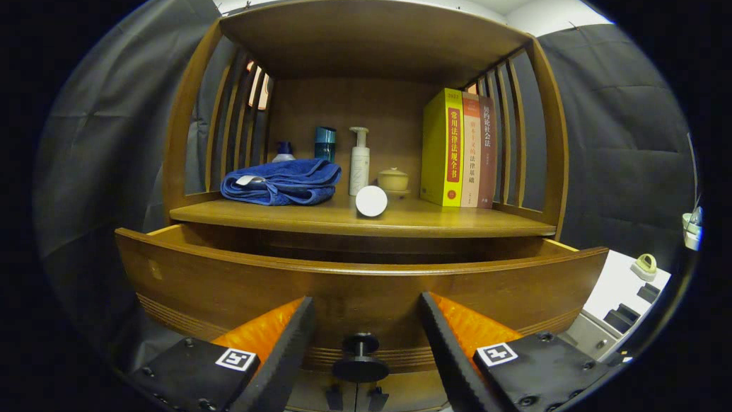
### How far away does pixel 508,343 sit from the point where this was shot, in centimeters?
about 6.7 centimeters

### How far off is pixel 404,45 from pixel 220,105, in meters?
about 0.432 meters

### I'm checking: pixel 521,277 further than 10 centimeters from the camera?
yes

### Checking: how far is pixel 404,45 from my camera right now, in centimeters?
about 40.5 centimeters

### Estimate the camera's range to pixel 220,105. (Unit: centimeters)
about 36.6 centimeters

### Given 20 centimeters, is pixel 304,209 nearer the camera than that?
no

